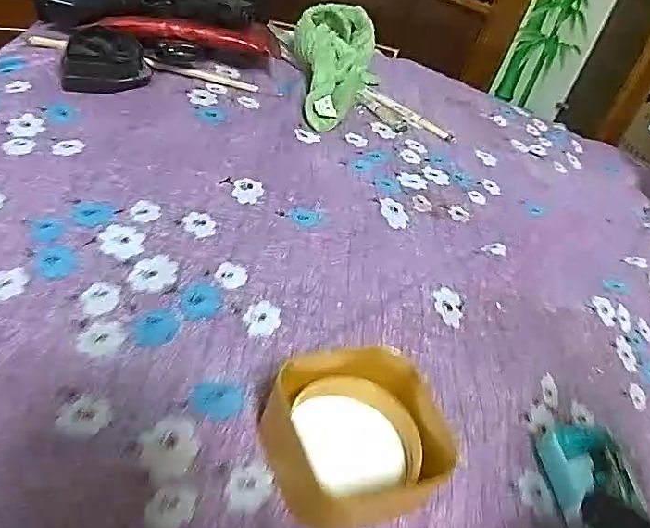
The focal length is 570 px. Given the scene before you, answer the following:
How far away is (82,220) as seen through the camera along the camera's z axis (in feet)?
0.905

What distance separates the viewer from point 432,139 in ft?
1.620

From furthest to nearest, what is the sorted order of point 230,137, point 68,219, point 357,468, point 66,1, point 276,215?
1. point 66,1
2. point 230,137
3. point 276,215
4. point 68,219
5. point 357,468

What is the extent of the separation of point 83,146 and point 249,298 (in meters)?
0.155

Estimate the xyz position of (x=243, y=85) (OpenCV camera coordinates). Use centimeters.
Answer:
(-6.1, -14.7, 44.6)

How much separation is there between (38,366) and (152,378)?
0.047 meters

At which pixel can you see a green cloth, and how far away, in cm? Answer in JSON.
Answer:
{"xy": [335, 56], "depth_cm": 46.6}

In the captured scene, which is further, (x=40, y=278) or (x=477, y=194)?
(x=477, y=194)

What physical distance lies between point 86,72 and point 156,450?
0.298 metres

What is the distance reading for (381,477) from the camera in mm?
205

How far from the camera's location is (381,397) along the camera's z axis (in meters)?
0.230

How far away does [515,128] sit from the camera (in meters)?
0.609

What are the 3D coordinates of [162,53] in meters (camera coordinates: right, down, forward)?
(-0.119, -0.173, 0.420)

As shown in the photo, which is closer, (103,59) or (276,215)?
(276,215)

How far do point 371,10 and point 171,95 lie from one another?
0.411 metres

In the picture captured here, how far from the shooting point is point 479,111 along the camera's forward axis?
605mm

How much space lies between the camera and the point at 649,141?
3.042 m

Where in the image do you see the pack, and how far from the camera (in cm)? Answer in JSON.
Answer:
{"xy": [581, 477], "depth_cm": 23.3}

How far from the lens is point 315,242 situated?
1.037 feet

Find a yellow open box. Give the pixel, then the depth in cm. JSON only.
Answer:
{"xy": [358, 440], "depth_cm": 21.4}
